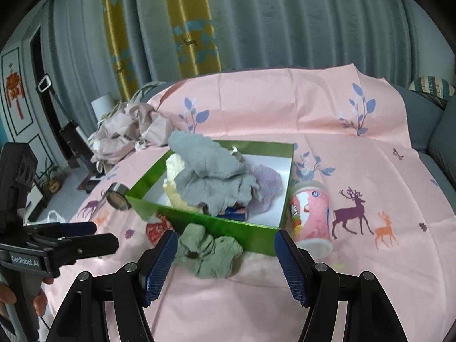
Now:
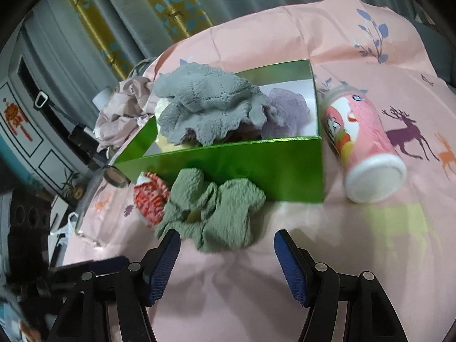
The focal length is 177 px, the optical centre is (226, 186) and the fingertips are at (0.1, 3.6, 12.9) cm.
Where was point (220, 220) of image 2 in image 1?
[215, 261]
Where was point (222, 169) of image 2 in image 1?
[217, 226]
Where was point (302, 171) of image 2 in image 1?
[267, 240]
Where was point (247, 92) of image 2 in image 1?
[242, 172]
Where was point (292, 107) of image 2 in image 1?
[270, 187]
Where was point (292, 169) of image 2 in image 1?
[261, 235]
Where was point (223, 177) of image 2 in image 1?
[217, 233]
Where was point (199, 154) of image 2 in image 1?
[205, 217]
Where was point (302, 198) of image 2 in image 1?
[265, 252]
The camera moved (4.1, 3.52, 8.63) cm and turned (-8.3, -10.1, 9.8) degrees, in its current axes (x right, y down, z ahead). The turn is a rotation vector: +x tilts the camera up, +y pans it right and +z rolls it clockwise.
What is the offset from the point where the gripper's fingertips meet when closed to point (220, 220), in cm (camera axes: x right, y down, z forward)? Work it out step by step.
Match in image 1: (215, 261)
Lens distortion: small
With the camera's turn undone = (215, 261) rotated by (8.3, 10.1, -9.8) degrees = (256, 231)
Disparity in x = 256 - 220 = 36 px
Pixels from centre = 256 - 226 = 30 px
Depth = (focal length × move right - pixels from centre × move ahead) / disparity = (177 × 4.1 - 30 × 8.63) / 36 = (725.7 - 258.9) / 36 = 466.8 / 36 = 13.0 cm
Right of the camera = (x - centre x) × depth / focal length = (220 - 226) × 13.0 / 177 = -0.4 cm
Down from the camera = (y - centre y) × depth / focal length = (220 - 186) × 13.0 / 177 = 2.5 cm
Offset = (right, down, depth) - fingertips = (-0.4, 2.5, 13.0) - (0.1, 3.6, 12.9) = (-0.5, -1.1, 0.1) cm
Between the fingers? maybe
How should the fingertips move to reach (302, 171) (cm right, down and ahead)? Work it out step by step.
Match in image 1: (267, 240)
Lens distortion: too large to triangulate
Depth by eye ≈ 11.4 cm
Right of the camera ≈ 5.2 cm
Down from the camera ≈ -1.1 cm
Offset = (right, down, depth) - fingertips = (5.2, -1.1, 11.4) - (0.1, 3.6, 12.9) = (5.1, -4.7, -1.5) cm
Between the fingers? no
